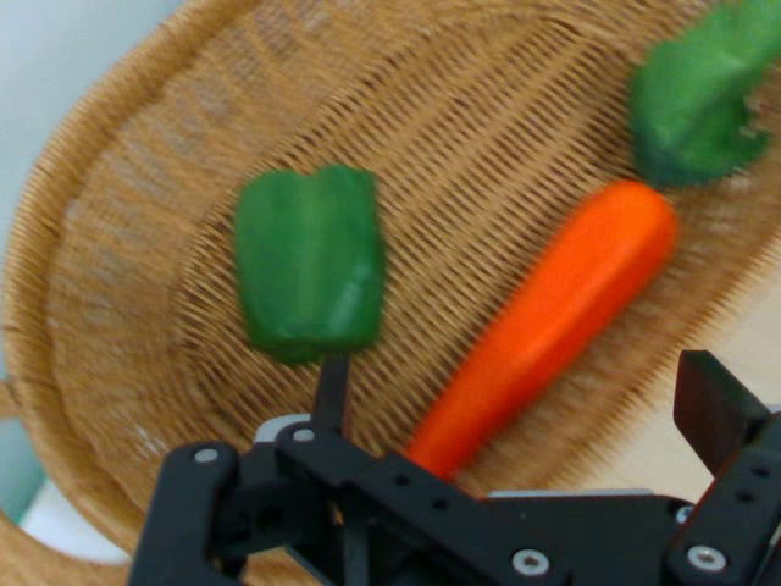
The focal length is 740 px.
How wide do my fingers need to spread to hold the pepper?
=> 60 mm
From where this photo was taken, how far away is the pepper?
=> 288 mm
